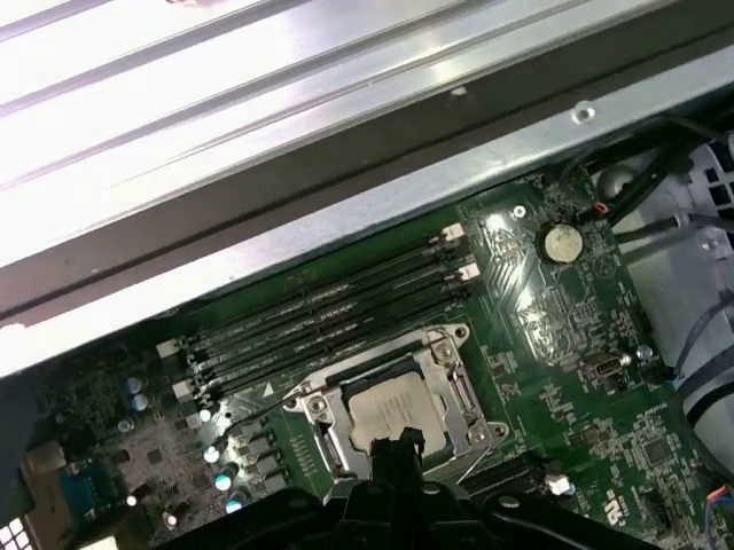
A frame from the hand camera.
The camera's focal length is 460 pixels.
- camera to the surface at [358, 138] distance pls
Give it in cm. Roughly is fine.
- 8 cm or so.
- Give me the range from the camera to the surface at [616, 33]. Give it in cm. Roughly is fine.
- Around 9 cm.
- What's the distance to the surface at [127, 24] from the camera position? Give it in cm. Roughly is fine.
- I'd say 25 cm.
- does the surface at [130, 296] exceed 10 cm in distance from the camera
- No
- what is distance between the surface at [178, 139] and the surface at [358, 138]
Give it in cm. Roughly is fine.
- Around 20 cm, point to point.
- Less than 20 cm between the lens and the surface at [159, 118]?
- No
